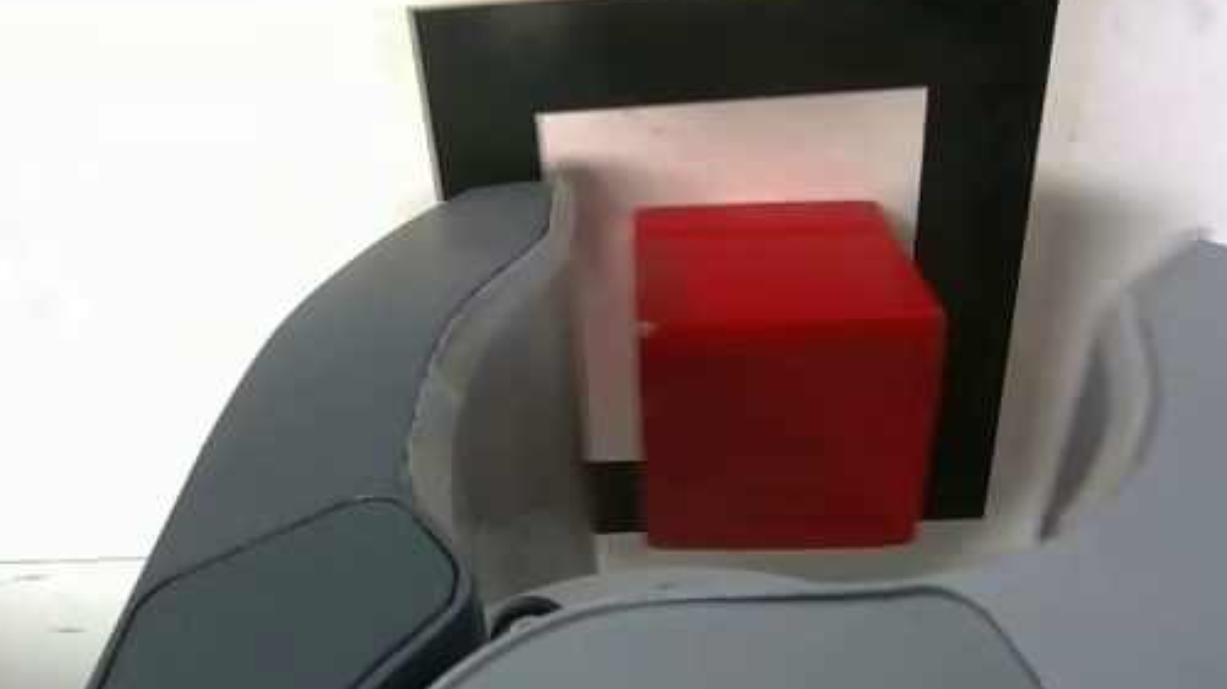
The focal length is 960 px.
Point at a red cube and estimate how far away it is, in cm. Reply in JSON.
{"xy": [791, 322], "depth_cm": 12.3}
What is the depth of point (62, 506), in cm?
20.0
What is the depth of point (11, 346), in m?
0.182
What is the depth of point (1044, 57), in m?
0.147
